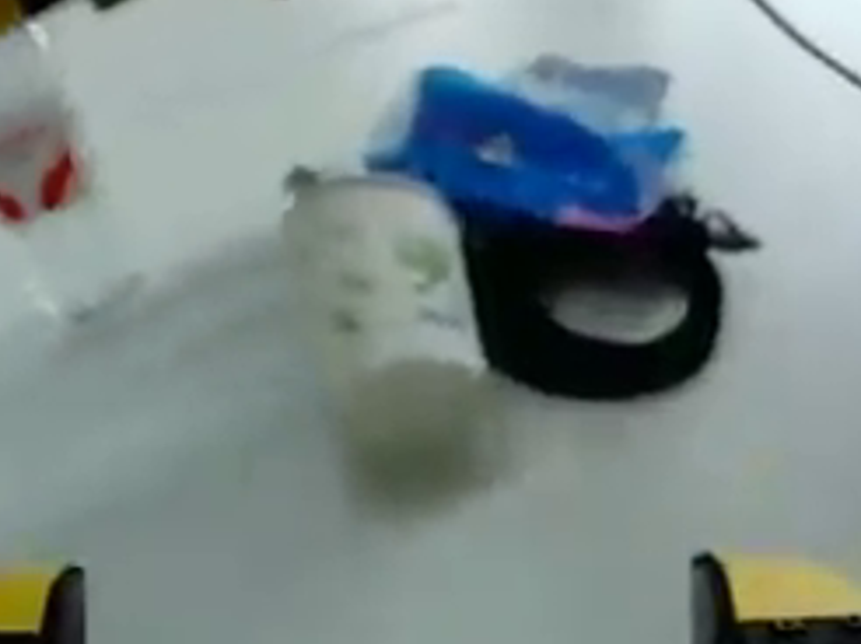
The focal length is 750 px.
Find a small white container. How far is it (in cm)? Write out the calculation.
Pixel: (376, 246)
Edges: (312, 336), (469, 304)
Size in the image = √((469 − 312)² + (336 − 304)²) = 160 px
Actual size ≈ 5.2 cm
Depth = focal length × actual size ÷ size in the image = 750 × 5.2 ÷ 160 = 24.4 cm
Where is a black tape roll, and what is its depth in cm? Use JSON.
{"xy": [523, 264], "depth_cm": 30.7}
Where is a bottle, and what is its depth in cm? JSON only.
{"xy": [8, 99], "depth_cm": 27.8}
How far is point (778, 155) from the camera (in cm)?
36.8
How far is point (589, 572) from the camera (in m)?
0.200
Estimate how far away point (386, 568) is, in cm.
21.5
